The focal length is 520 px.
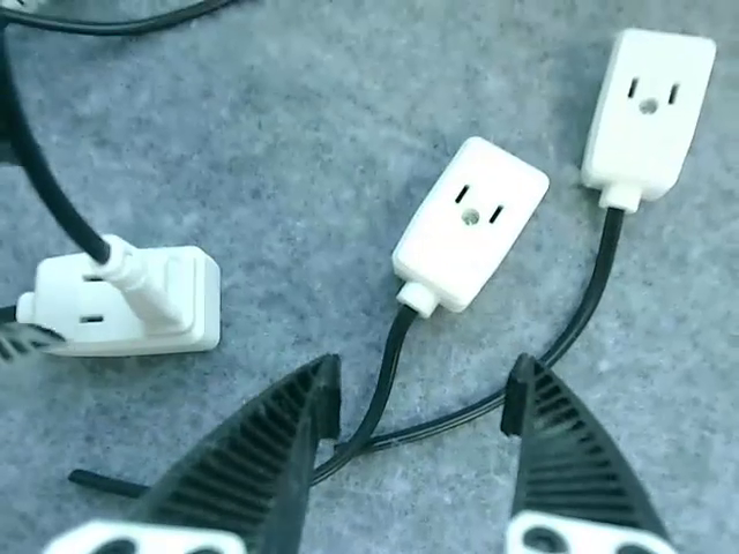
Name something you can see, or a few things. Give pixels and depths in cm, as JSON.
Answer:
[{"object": "free socket", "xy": [468, 225], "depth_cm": 16.0}]

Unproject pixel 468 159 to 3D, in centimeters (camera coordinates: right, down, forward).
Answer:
(2.6, -3.7, 16.4)

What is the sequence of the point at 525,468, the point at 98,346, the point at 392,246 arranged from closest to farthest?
the point at 525,468 → the point at 98,346 → the point at 392,246

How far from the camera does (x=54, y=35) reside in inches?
7.70

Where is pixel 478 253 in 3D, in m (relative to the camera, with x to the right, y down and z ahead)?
(0.029, -0.007, 0.157)

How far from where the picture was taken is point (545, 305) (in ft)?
0.56

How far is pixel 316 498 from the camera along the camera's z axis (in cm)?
15.7

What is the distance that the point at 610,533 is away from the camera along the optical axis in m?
0.08

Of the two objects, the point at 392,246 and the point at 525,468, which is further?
the point at 392,246

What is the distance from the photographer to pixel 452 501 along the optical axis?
0.16 meters

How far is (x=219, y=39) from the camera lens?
0.643 feet

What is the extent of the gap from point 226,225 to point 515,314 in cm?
10.1

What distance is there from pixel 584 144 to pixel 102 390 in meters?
0.18

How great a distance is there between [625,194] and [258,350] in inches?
5.09

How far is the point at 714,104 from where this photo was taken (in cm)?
18.8

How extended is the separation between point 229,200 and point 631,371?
144 mm

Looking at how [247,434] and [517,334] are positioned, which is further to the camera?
[517,334]

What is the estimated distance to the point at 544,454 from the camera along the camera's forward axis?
94mm
